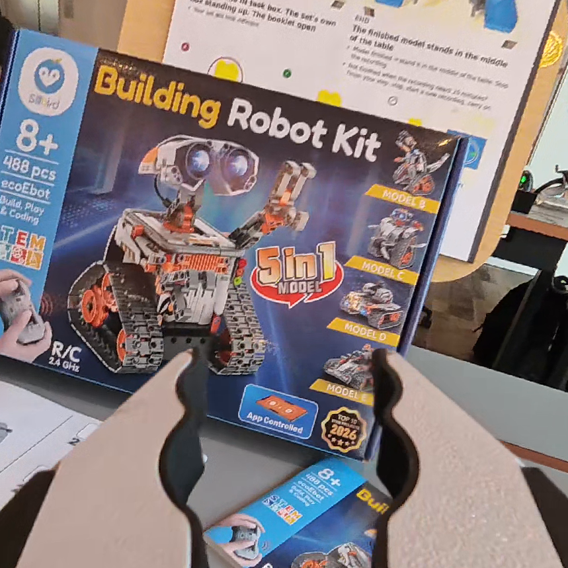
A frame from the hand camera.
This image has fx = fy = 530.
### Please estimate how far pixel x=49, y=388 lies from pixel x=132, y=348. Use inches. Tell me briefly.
3.2 inches

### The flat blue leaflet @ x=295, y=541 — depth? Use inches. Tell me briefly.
About 11.4 inches.

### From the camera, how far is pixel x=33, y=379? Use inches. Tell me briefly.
Estimated at 16.0 inches.

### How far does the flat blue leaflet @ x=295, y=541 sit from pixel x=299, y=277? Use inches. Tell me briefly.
Close to 6.7 inches.

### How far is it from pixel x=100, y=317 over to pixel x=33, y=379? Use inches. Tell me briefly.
It comes to 3.3 inches.

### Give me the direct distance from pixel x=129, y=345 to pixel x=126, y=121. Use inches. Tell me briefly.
About 6.0 inches, straight-line.

